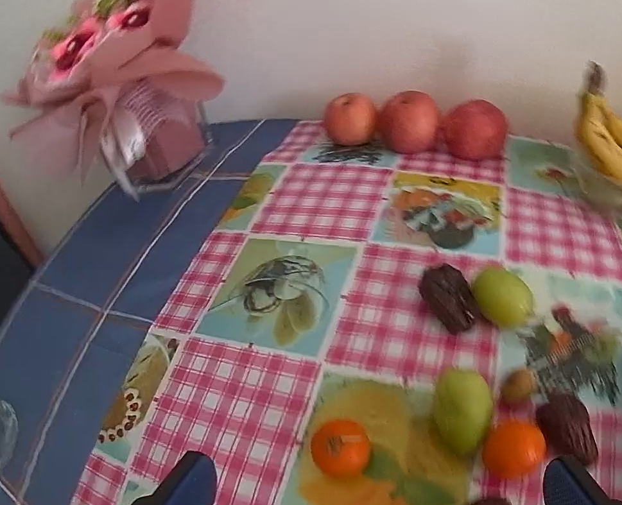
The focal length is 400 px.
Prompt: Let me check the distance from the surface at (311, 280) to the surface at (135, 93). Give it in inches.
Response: 11.3 inches

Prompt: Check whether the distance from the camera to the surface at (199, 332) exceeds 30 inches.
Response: No

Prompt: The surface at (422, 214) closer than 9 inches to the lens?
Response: No

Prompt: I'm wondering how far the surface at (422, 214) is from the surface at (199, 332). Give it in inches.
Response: 8.8 inches

